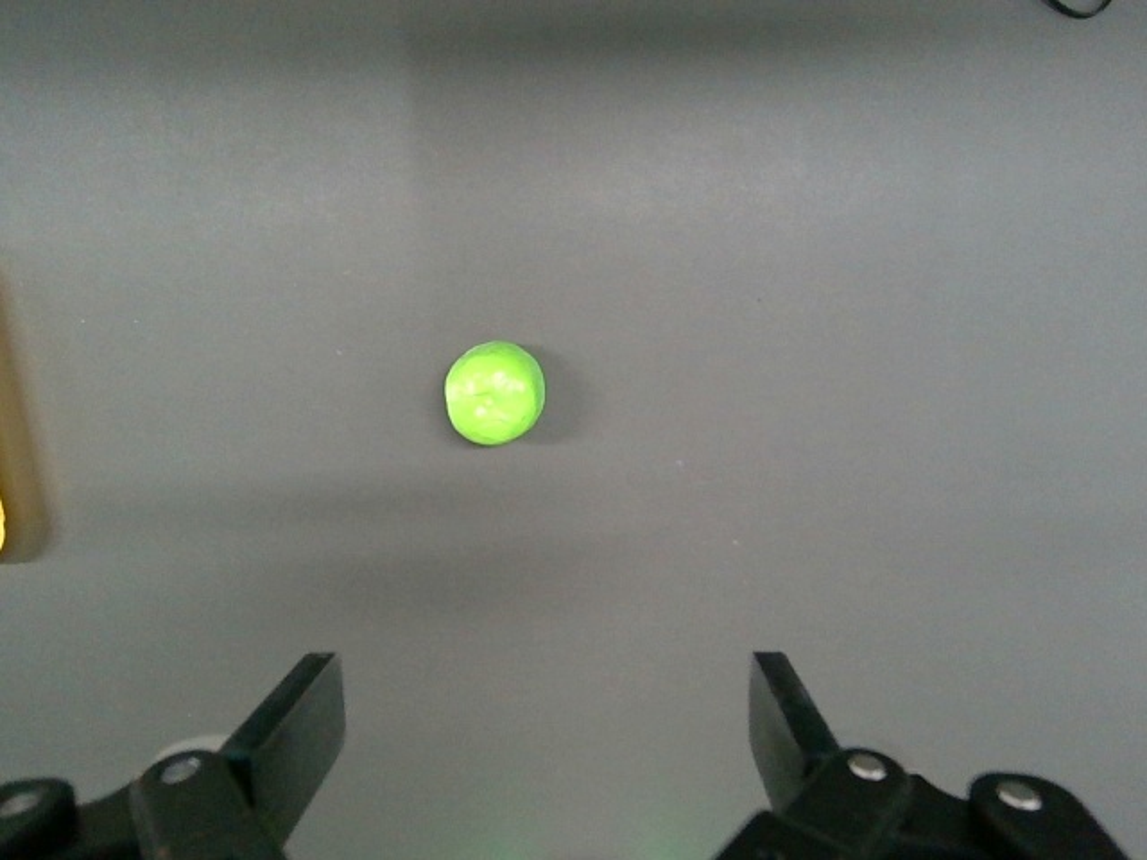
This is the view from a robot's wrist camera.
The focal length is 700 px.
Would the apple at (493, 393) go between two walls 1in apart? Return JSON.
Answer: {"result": false}
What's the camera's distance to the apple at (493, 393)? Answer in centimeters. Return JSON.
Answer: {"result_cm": 49.7}
